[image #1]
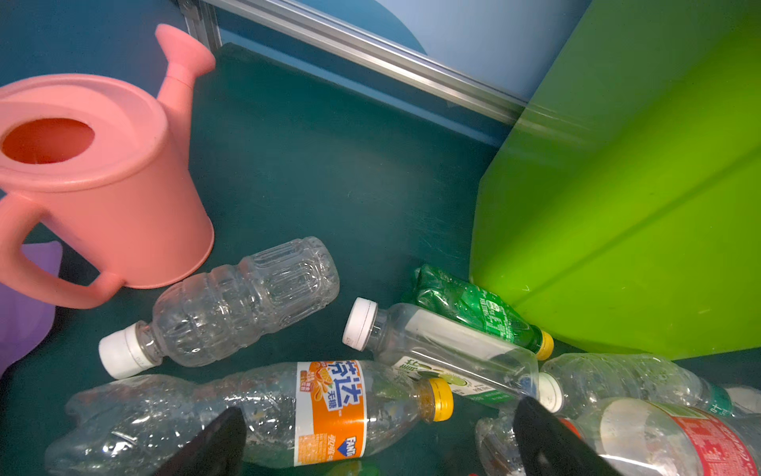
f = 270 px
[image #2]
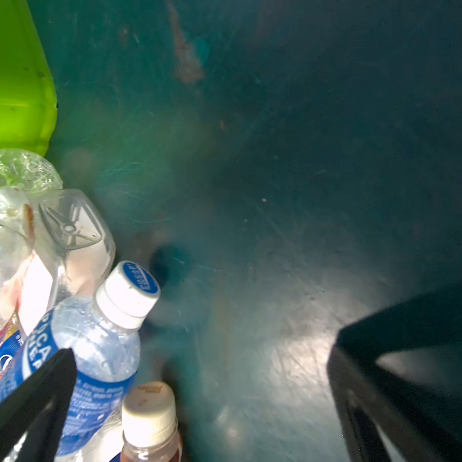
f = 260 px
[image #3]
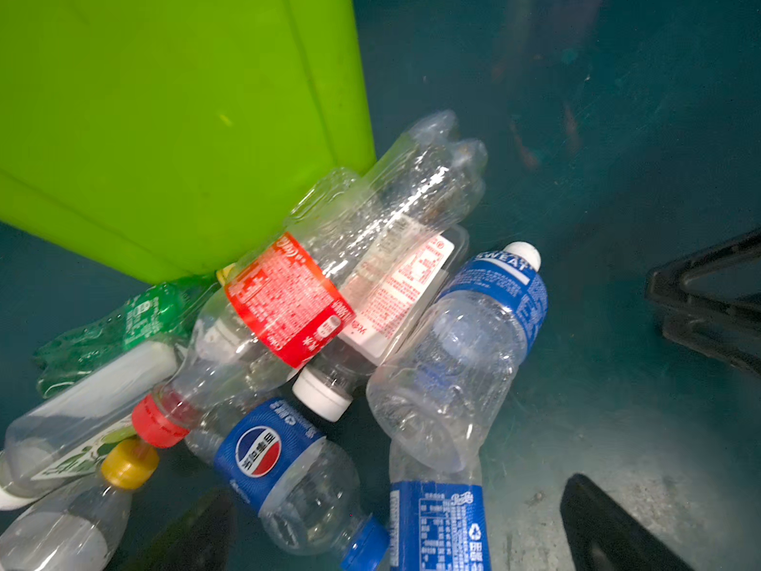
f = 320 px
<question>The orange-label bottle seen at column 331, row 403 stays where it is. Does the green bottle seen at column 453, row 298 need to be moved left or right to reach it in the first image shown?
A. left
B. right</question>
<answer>A.</answer>
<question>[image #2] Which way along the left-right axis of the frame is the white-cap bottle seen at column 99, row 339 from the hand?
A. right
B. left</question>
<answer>B.</answer>
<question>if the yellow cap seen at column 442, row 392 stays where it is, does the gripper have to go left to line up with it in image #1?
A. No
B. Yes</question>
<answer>A.</answer>
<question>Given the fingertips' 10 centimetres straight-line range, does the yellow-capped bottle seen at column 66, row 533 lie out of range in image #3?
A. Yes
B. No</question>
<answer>A.</answer>
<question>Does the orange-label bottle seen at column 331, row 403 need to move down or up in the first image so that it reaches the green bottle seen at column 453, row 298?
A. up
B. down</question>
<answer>A.</answer>
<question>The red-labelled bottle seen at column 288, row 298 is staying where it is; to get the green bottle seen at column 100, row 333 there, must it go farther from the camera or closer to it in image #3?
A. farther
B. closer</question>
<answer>B.</answer>
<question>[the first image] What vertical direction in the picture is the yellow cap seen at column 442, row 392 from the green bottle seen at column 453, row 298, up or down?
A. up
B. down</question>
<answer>B.</answer>
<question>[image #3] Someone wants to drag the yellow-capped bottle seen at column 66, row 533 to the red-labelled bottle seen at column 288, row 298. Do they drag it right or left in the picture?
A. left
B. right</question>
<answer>B.</answer>
